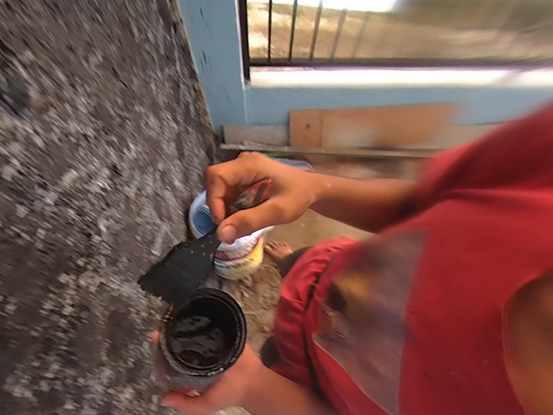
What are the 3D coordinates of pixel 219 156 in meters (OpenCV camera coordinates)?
(-0.352, -0.314, 1.717)

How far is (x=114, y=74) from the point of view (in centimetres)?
61.3

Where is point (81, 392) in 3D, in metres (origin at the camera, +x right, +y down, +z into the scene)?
(-0.335, 0.318, 0.479)

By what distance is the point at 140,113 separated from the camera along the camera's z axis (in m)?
0.730

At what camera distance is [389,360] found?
27.8cm

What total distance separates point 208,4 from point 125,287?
1005 millimetres

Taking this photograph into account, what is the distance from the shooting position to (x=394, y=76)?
137.8 centimetres

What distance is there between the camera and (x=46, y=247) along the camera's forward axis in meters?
0.416

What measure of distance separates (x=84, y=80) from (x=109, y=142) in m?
0.127

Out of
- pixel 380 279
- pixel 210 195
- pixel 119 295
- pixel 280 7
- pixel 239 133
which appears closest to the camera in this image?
pixel 210 195

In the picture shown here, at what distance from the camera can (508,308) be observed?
187 mm

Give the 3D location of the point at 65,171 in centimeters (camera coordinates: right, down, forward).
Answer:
(-34.4, -5.9, 45.6)

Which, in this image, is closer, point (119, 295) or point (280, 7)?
point (119, 295)

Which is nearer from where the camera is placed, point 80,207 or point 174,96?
point 80,207

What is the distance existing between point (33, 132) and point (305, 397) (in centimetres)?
54.7

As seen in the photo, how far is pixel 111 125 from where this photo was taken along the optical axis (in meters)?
0.601

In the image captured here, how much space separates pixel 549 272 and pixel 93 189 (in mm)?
626

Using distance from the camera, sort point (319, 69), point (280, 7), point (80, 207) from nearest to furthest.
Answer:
point (80, 207), point (319, 69), point (280, 7)

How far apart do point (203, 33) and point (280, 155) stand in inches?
28.04

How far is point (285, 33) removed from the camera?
2.213 metres

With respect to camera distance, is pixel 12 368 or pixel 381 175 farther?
pixel 381 175

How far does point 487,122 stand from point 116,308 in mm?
2047

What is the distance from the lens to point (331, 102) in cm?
147.2
